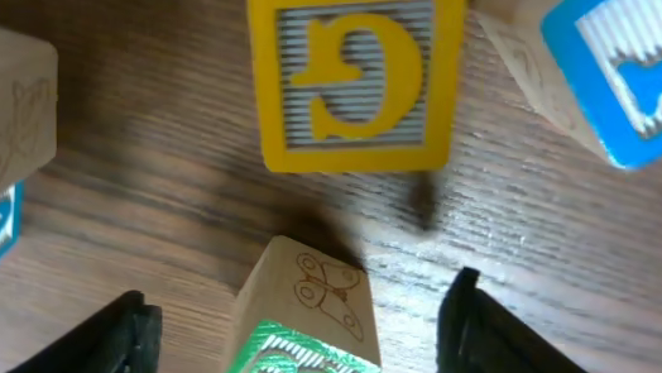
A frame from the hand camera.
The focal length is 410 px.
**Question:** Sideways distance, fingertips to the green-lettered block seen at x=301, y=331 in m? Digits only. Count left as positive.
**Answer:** -0.005

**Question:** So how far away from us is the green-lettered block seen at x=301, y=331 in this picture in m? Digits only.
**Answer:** 0.089

